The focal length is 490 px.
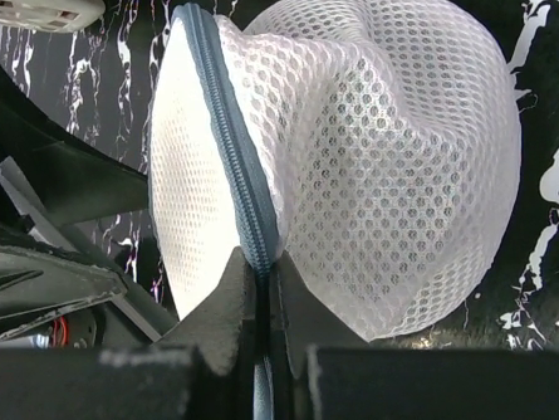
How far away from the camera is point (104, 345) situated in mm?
440

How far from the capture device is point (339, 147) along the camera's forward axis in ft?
0.456

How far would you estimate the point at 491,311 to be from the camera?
207 millimetres

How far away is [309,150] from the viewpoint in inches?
5.28

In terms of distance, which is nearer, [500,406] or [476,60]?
[500,406]

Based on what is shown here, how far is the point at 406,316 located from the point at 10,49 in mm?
614

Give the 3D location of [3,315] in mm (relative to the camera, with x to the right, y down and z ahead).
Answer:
(-126, 48, 222)

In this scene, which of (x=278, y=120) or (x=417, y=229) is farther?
(x=417, y=229)

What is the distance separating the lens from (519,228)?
0.650 ft

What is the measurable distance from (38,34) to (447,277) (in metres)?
0.529

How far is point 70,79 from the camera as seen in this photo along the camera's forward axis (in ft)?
1.564

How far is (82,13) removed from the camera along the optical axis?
394mm

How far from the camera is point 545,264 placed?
0.629 feet

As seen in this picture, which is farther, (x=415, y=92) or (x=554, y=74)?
(x=554, y=74)

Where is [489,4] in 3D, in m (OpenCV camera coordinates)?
(0.087, -0.085, 0.201)

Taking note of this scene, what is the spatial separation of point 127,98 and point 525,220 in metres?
0.320

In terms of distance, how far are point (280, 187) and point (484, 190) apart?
0.077m

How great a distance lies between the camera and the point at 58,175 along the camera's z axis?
0.273 m

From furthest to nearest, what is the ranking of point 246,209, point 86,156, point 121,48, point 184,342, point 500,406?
point 121,48, point 86,156, point 246,209, point 184,342, point 500,406

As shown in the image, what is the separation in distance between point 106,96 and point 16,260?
10.08 inches

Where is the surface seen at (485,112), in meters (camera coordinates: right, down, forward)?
(0.071, -0.034, 0.169)

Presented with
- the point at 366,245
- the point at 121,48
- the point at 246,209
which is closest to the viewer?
the point at 246,209

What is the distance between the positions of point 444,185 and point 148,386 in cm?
13.2
